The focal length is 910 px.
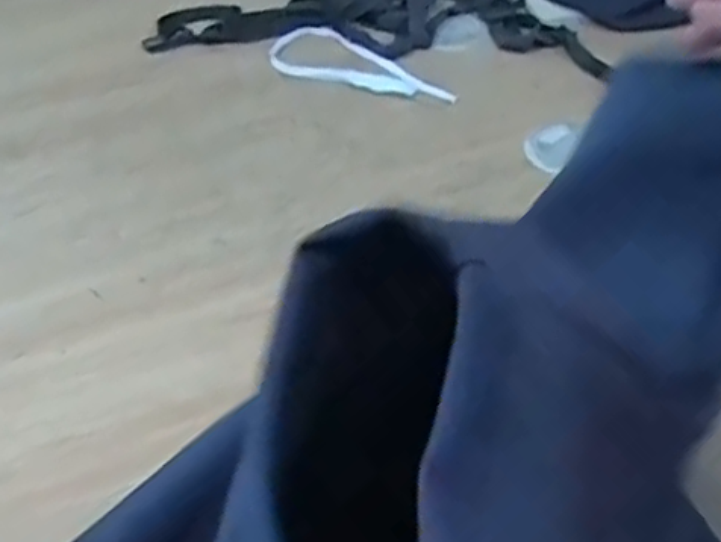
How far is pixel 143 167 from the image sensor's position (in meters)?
0.68

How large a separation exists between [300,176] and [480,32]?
246 millimetres

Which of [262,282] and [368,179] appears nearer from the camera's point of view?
[262,282]

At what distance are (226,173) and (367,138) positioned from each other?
0.364ft

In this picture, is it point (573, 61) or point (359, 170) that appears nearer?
point (359, 170)

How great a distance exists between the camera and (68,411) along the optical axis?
1.672 feet

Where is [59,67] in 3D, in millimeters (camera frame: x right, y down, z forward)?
(-257, -174, 770)

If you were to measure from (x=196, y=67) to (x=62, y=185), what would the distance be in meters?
0.17

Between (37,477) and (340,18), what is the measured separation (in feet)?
1.62

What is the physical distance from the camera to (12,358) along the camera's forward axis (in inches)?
21.24

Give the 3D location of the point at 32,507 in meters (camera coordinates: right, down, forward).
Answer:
(-0.169, 0.122, 0.469)

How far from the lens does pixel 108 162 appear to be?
2.245 feet

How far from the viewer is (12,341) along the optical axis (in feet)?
1.80

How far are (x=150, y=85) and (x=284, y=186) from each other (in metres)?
0.18

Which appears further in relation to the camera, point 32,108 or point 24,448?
point 32,108

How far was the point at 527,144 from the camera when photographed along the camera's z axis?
2.255 ft

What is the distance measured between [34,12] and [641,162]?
0.66m

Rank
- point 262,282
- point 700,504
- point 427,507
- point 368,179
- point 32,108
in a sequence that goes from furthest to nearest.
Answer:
1. point 32,108
2. point 368,179
3. point 262,282
4. point 700,504
5. point 427,507

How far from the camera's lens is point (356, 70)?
0.77 m

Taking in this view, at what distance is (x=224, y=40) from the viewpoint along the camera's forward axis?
79.4 cm

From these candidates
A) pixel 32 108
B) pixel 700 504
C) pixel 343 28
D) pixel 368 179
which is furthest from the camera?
pixel 343 28

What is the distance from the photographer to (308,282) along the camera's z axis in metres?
0.19

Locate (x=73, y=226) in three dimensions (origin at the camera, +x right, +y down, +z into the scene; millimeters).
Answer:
(-201, -31, 634)
